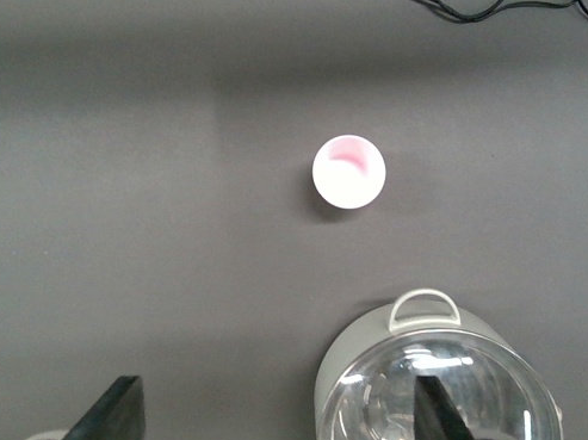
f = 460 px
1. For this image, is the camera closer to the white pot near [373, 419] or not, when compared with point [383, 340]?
No.
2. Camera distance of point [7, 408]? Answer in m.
About 0.61 m from the camera.
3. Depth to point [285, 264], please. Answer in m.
0.58 m, roughly.
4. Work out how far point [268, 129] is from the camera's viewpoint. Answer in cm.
The camera is 57 cm from point [268, 129].
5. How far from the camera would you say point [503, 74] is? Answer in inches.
About 22 in.
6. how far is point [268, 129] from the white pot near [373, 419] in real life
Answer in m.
It comes to 0.38 m.
